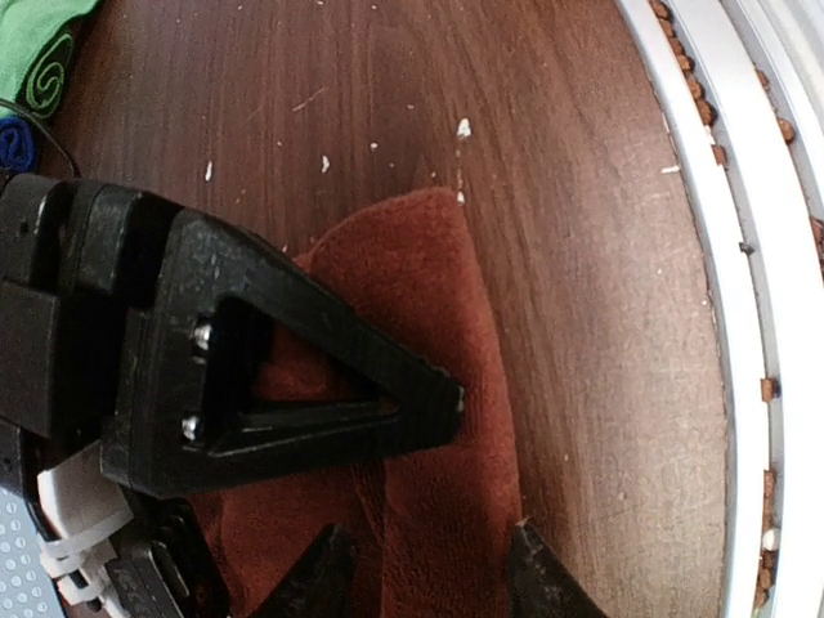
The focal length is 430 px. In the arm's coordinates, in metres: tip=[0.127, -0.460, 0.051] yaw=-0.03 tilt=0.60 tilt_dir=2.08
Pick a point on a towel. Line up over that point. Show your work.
Towel: pixel (430, 515)
Going straight down, the gripper lands at: (460, 507)
Gap right in the image: about -0.009 m
Gap up in the image: about -0.003 m
Image right, in the arm's axes = (cos(yaw), sin(yaw)) = (cos(-0.03), sin(-0.03)) = (1.000, -0.030)
Image up, in the arm's axes = (-sin(yaw), cos(yaw)) = (0.030, 1.000)
Move = gap right * image right + gap up * image up = -0.009 * (1.000, -0.030) + (-0.003) * (0.030, 1.000) = (-0.009, -0.003) m
Goal = tip + move = (0.127, -0.460) + (-0.009, -0.003) = (0.118, -0.463) m
Distance to move = sqrt((-0.009)^2 + (-0.003)^2) = 0.009 m
Lined up before the move (within 0.02 m)? 0.009 < 0.02, so yes
